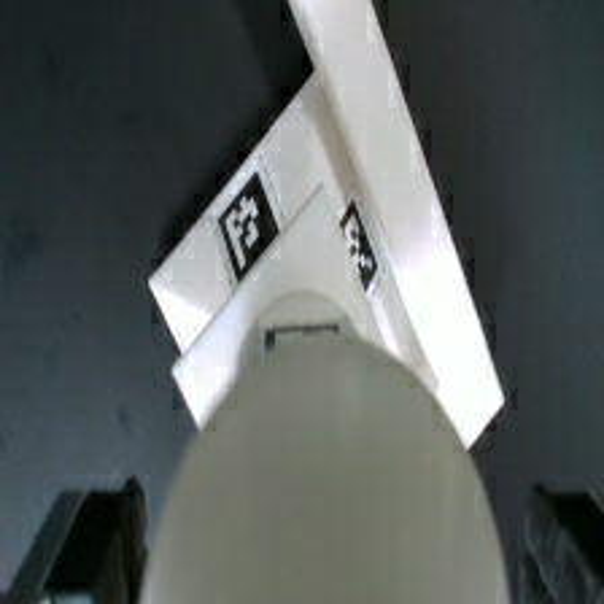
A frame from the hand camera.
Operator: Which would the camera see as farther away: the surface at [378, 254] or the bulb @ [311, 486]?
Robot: The surface at [378, 254], it's more distant.
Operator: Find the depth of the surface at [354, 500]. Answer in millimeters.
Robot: 70 millimeters.
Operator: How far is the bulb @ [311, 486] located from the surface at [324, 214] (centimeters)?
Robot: Around 6 centimeters, point to point.
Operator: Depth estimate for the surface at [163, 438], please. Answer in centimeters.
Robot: Estimated at 20 centimeters.
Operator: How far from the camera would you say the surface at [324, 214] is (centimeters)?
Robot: Around 13 centimeters.
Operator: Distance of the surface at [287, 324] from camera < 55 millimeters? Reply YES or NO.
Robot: NO
